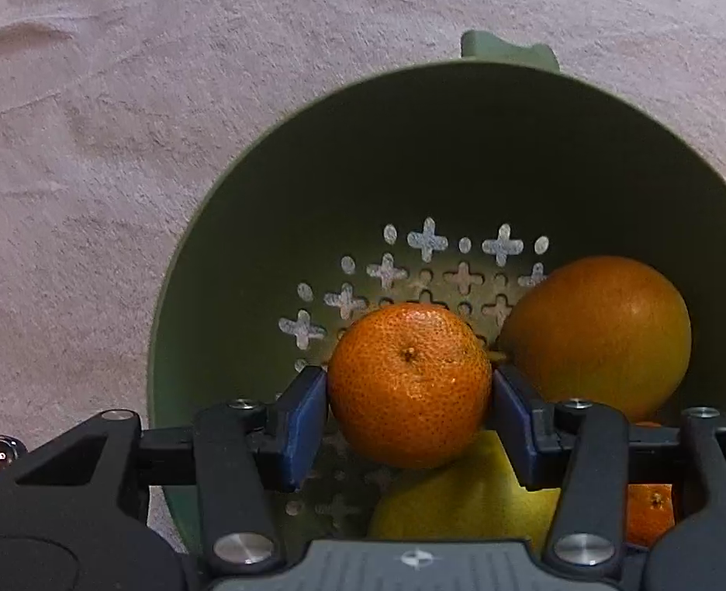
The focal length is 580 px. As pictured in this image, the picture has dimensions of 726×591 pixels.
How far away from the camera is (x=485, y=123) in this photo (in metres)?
0.191

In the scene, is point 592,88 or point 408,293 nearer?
point 592,88

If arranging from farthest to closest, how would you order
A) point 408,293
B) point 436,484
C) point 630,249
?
point 408,293
point 630,249
point 436,484

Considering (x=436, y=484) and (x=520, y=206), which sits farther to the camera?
(x=520, y=206)

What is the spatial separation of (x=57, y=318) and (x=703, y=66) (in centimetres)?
36.6

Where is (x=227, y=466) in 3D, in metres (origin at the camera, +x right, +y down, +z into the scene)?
(-0.022, 0.028, 0.090)

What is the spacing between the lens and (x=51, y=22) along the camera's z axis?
297 mm

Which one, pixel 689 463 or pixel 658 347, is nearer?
pixel 689 463

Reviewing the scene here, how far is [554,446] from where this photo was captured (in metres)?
0.106

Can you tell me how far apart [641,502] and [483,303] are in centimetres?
10.2

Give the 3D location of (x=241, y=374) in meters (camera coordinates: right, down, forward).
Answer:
(-0.040, 0.026, 0.188)

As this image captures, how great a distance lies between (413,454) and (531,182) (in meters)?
0.115

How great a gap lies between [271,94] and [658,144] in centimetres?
18.1

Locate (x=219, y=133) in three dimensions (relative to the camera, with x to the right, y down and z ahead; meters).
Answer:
(-0.069, -0.075, 0.261)

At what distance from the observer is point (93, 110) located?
26.9 centimetres

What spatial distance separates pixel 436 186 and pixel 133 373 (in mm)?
141

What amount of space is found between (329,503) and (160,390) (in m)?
0.086

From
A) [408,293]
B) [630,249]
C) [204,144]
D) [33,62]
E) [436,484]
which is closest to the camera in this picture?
[436,484]

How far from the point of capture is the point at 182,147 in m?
0.258

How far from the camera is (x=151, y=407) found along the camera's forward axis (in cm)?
13.5

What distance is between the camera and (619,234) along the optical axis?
0.201 meters

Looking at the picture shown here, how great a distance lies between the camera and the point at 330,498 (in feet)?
0.655

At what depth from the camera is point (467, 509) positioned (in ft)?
0.498
